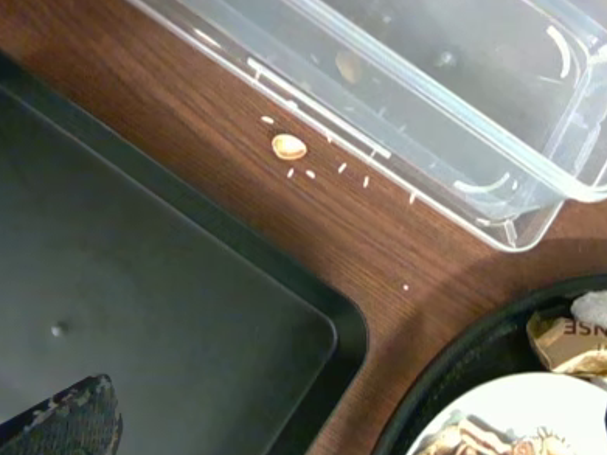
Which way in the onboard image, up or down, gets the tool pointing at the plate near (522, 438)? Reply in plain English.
Down, in the camera frame.
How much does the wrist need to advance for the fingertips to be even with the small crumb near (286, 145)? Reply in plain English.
22.5 centimeters or so.
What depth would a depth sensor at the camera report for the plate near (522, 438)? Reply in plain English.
It's roughly 28.7 centimeters from the lens.
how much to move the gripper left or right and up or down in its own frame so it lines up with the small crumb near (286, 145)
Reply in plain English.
The alignment correction needed for the small crumb near (286, 145) in the end effector's frame is 5.0 centimeters to the left and 2.1 centimeters down.
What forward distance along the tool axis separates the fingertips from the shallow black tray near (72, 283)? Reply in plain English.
Estimated 15.1 centimeters.
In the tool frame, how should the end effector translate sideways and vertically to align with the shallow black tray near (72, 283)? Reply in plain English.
The sideways and vertical offset from the gripper's axis to the shallow black tray near (72, 283) is 15.5 centimeters to the left and 7.3 centimeters down.
